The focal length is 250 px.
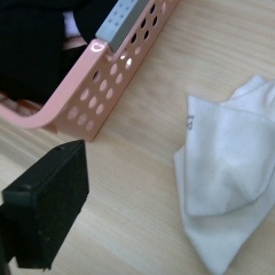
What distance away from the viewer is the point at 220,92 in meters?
0.207

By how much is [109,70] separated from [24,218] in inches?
5.46

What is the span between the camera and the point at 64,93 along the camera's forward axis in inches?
5.62

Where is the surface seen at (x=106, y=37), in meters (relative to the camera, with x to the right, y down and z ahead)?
(-0.018, -0.058, 0.145)

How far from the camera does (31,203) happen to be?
0.065 metres

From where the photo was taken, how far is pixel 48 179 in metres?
0.072

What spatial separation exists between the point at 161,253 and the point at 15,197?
150 mm

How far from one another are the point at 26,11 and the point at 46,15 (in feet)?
0.055

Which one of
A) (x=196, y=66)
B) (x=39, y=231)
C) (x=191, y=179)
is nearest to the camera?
(x=39, y=231)

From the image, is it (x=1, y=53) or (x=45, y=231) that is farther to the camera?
(x=1, y=53)

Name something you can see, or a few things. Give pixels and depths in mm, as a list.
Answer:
- white sock [242, 166]: 149 mm

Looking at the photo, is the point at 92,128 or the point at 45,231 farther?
the point at 92,128

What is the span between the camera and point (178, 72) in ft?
0.722

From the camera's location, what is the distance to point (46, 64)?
9.01 inches

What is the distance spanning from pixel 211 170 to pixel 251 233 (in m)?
0.059

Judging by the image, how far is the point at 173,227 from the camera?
0.190m

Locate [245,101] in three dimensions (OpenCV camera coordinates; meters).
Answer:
(0.083, -0.028, 0.183)

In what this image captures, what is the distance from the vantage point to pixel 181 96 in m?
0.214
